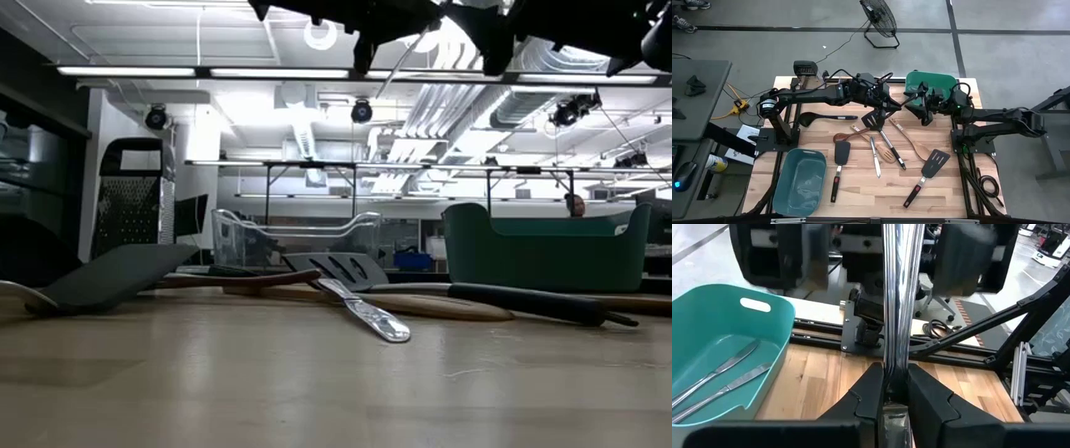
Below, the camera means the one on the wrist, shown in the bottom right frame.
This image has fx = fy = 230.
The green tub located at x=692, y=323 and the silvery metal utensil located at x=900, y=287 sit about 47 cm from each other.
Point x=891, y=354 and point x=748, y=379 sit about 41 cm from each other.
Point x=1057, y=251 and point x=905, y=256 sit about 518 cm from each other.
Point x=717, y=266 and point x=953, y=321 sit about 263 cm from each other.
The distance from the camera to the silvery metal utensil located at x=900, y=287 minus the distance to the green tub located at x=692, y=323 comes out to -33 cm.
